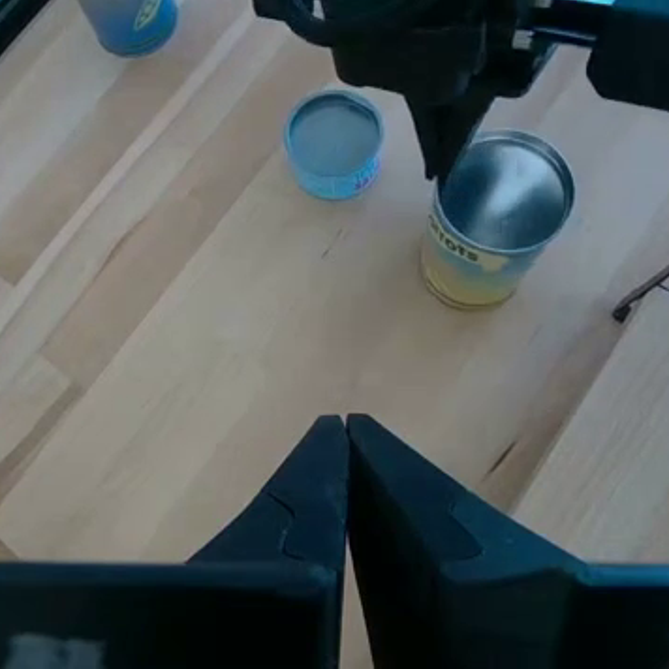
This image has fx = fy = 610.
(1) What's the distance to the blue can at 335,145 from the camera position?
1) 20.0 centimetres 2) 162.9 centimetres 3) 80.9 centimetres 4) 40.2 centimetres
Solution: 4)
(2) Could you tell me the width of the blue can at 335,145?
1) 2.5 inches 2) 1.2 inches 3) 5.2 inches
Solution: 1)
